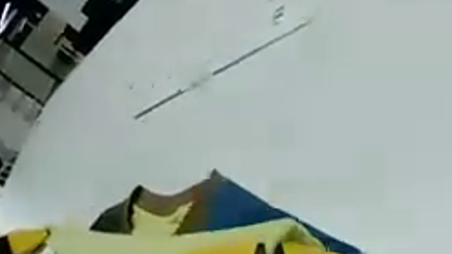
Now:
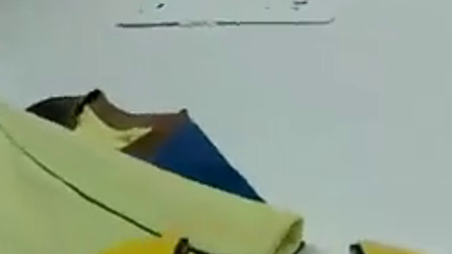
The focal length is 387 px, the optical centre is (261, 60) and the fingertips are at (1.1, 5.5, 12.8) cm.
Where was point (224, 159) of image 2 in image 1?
[261, 201]
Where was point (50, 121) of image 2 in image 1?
[110, 233]
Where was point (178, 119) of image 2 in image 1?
[212, 182]
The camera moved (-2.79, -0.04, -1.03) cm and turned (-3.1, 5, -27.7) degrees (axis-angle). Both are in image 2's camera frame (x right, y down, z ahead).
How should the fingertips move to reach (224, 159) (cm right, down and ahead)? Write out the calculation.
Same point in image 1: (261, 201)
Lens distortion: small
Corrected for the turn = (261, 201) rotated by (3.1, -5, 27.7) degrees = (168, 156)
Shift in x = 168 − 224 = -56 px
Pixels from centre = 168 − 261 = -93 px
Depth = (focal length × move right − pixels from centre × move ahead) / shift = (387 × (-2.79) − (-93) × (-1.03)) / (-56) = (-1079.73 − 95.79) / (-56) = -1175.52 / (-56) = 21.0 cm
Right of the camera ≈ -2.1 cm
Down from the camera ≈ 5.6 cm
Offset = (right, down, depth) − fingertips = (-2.1, 5.6, 21.0) − (1.1, 5.5, 12.8) = (-3.2, 0.1, 8.2) cm
Is that point where the fingertips would close? no
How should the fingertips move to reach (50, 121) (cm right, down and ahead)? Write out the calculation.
Same point in image 1: (110, 233)
Lens distortion: too large to triangulate
Depth ≈ 30.2 cm
Right of the camera ≈ -18.7 cm
Down from the camera ≈ 5.4 cm
Offset = (right, down, depth) − fingertips = (-18.7, 5.4, 30.2) − (1.1, 5.5, 12.8) = (-19.8, -0.1, 17.4) cm
Is that point where the fingertips would close? no
